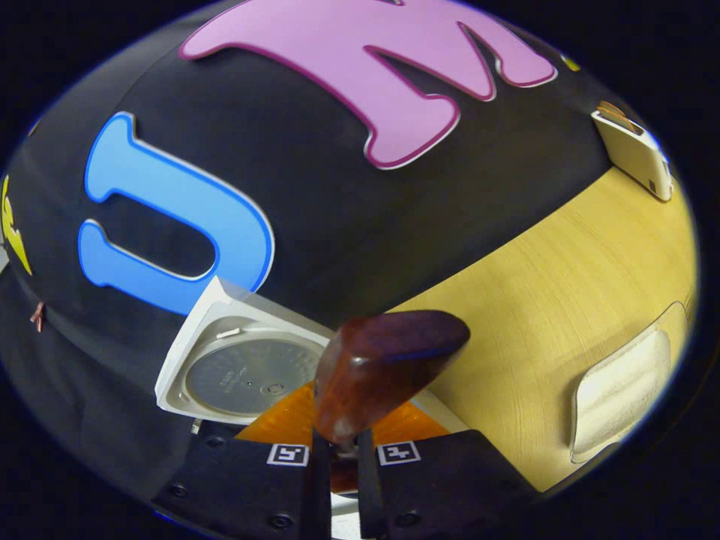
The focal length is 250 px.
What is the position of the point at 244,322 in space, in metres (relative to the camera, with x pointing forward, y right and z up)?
(0.201, -0.106, -0.056)

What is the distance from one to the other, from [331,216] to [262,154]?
4.36 inches

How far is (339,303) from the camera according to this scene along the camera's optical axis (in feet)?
1.382

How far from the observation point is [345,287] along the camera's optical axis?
0.388m

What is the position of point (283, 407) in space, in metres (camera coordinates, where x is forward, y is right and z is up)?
(0.097, -0.036, -0.077)

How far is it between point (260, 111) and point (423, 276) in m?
0.388

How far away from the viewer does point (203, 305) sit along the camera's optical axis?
0.177 meters

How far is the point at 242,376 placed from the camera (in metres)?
0.225

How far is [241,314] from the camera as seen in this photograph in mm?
187

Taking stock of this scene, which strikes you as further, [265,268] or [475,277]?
[475,277]

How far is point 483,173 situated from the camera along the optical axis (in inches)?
10.55

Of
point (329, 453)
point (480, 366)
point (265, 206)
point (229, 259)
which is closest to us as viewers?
point (329, 453)

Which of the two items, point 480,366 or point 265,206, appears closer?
point 265,206

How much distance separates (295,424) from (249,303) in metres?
0.135

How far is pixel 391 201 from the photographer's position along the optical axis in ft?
0.896

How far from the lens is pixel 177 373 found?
0.573ft

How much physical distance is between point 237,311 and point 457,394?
0.386 m

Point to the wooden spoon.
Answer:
[379,375]
